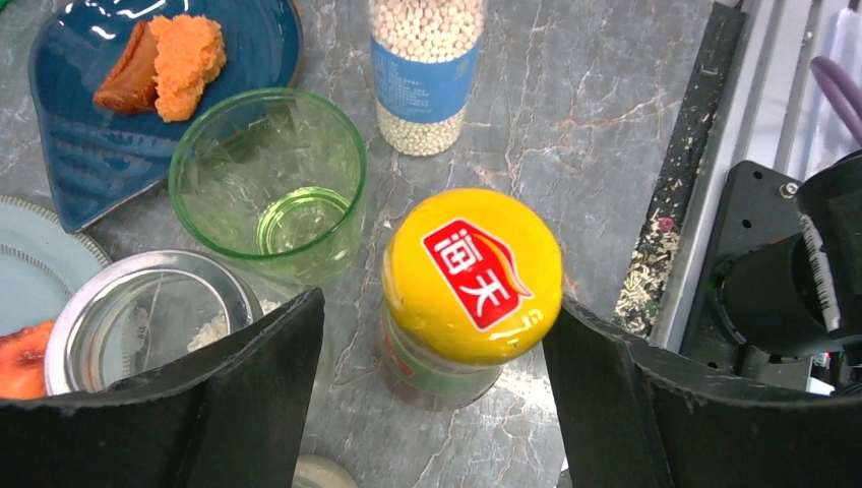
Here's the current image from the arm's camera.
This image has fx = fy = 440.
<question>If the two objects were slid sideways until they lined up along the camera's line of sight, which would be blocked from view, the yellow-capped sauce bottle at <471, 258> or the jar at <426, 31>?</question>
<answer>The jar</answer>
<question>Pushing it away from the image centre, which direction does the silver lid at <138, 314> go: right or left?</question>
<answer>Left</answer>
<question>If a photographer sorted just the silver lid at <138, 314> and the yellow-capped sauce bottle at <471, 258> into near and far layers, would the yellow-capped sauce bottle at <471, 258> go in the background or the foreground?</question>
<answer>The foreground</answer>
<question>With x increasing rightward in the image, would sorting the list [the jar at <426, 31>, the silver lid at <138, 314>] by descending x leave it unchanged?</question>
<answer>Yes</answer>
